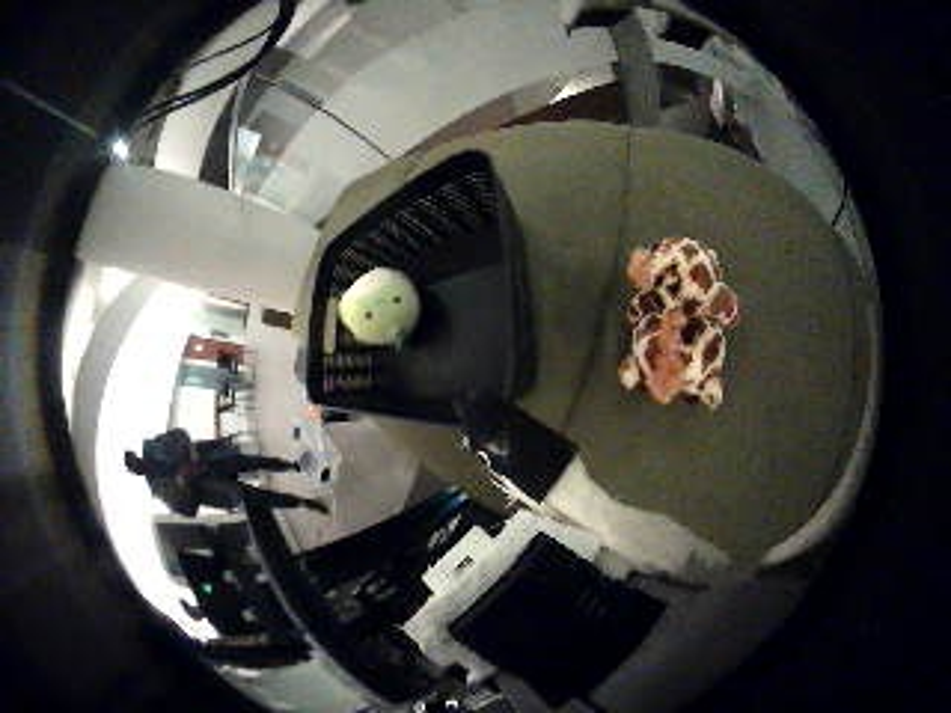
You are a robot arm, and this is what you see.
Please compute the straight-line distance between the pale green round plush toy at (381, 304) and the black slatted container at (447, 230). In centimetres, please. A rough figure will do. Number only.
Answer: 17
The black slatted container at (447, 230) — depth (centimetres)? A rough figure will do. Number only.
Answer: 35
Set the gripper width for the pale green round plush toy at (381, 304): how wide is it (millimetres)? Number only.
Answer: 118
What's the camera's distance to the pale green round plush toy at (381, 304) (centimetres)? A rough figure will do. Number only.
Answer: 30
